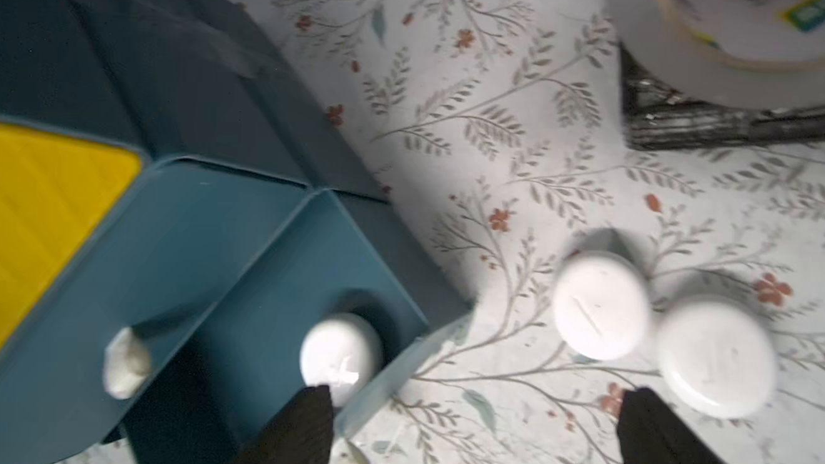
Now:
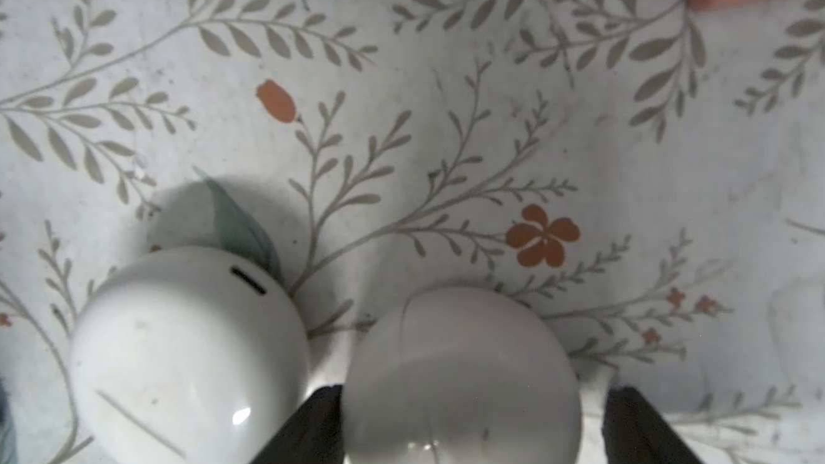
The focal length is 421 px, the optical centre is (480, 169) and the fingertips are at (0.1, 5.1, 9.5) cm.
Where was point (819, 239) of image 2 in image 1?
out of view
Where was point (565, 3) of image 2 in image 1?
[794, 191]
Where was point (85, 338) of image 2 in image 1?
[569, 272]
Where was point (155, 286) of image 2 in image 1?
[605, 259]
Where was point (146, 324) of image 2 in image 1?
[605, 273]
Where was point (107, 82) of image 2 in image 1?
[580, 180]
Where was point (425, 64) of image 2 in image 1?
[725, 201]
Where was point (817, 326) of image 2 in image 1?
out of view
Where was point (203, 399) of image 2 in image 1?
[621, 312]
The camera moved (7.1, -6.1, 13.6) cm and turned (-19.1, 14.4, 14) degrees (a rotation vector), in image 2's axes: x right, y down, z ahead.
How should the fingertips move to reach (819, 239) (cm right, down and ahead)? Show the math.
Same point in image 1: out of view, so can't triangulate
Estimated depth ≈ 8.7 cm
Right of the camera = (x − centre x) × depth / focal length = (819 − 480) × 8.7 / 421 = 7.0 cm
Down from the camera = (y − centre y) × depth / focal length = (239 − 169) × 8.7 / 421 = 1.4 cm
From the fingertips = (right, down, depth) − fingertips = (7.0, 1.4, 8.7) − (0.1, 5.1, 9.5) = (6.9, -3.7, -0.8) cm
Is that point where the fingertips would close? no
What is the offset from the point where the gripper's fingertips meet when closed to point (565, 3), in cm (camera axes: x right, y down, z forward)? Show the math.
Same point in image 1: (794, 191)
Lens distortion: small
With the camera's turn undone = (794, 191) rotated by (19.1, -14.4, -14) degrees = (647, -5)
Shift in x = 647 − 565 = 82 px
Pixels from centre = 647 − 480 = 167 px
Depth = (focal length × move right − pixels from centre × move ahead) / shift = (421 × 7.1 − 167 × 13.6) / 82 = (2989.1 − 2271.2) / 82 = 717.9 / 82 = 8.8 cm
Right of the camera ≈ 1.8 cm
Down from the camera ≈ -3.2 cm
From the fingertips = (right, down, depth) − fingertips = (1.8, -3.2, 8.8) − (0.1, 5.1, 9.5) = (1.7, -8.3, -0.7) cm
Is that point where the fingertips would close? no
